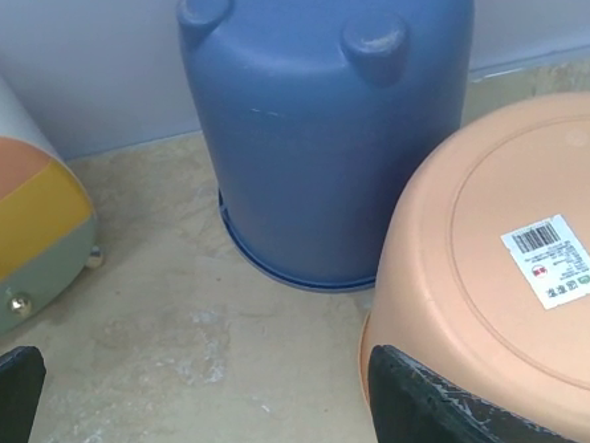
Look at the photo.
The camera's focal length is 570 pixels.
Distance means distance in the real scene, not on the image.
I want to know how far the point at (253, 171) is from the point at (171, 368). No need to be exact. 9 inches.
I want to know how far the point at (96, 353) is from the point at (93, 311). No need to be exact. 2 inches.
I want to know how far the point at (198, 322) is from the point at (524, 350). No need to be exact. 14 inches.
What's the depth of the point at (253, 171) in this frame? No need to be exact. 17 inches.
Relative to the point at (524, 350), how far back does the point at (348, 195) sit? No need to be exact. 7 inches.
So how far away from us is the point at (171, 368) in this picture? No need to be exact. 21 inches.
